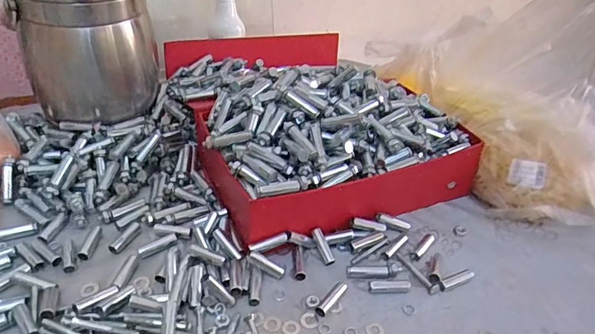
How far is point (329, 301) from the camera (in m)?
0.425
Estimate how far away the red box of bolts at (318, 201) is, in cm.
61.7
